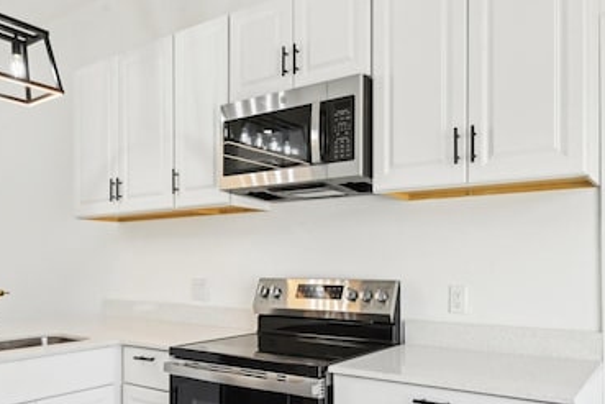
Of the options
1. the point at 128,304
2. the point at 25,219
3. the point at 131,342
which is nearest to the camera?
the point at 131,342

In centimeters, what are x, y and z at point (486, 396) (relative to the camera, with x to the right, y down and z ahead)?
(51, 54, 153)

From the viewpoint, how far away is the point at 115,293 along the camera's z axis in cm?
343

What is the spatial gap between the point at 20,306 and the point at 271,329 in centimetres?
230

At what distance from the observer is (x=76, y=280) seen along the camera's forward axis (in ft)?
11.9

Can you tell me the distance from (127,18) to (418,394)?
2938 mm

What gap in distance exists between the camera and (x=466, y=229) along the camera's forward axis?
2243 millimetres

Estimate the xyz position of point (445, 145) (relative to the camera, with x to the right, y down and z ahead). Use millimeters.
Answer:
(487, -189, 1975)

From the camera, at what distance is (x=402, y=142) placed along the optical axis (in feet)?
6.78

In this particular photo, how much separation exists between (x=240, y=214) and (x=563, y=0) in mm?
1730

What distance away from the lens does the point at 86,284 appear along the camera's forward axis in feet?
11.7

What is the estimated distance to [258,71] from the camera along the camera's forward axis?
249cm

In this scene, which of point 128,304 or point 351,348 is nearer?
point 351,348

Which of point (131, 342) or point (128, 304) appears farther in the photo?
point (128, 304)

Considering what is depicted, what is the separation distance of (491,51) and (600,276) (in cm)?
85

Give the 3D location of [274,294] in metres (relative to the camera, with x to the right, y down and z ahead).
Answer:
(-0.13, 0.43, 2.59)

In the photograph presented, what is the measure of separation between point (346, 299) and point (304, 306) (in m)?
0.21

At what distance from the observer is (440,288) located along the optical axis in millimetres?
2271

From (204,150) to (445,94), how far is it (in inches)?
45.3

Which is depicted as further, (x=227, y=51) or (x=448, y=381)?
(x=227, y=51)

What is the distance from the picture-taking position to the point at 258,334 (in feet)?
8.38

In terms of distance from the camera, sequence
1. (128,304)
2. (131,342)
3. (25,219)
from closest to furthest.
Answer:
1. (131,342)
2. (128,304)
3. (25,219)

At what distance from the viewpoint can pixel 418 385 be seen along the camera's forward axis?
5.38ft
